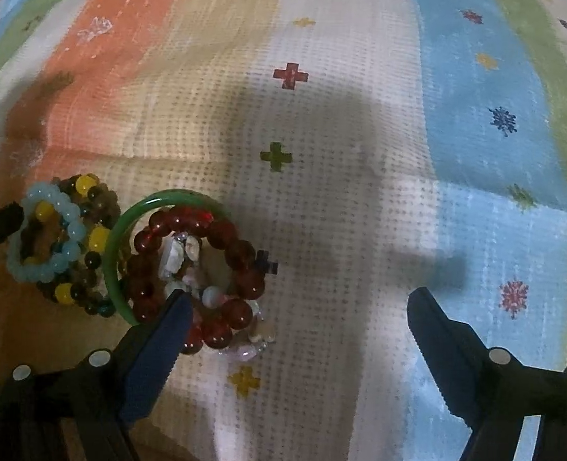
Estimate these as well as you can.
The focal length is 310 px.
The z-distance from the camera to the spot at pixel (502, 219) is 0.142 metres.
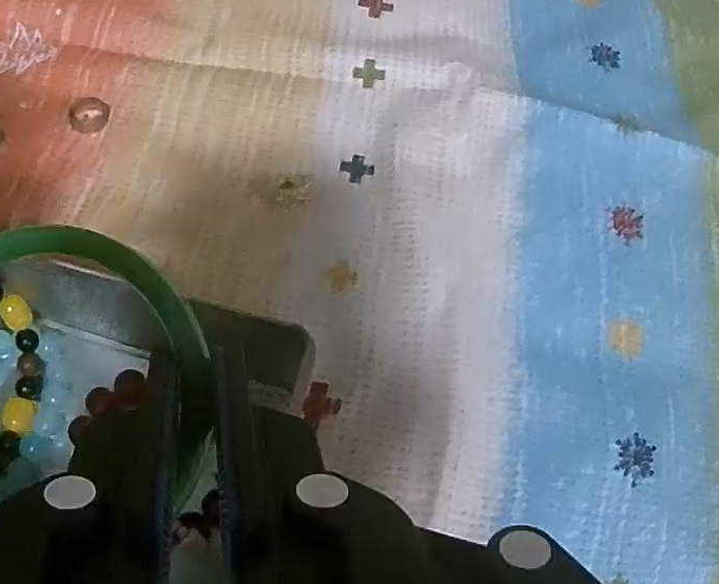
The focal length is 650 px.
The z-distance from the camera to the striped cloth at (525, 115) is 0.318 metres.
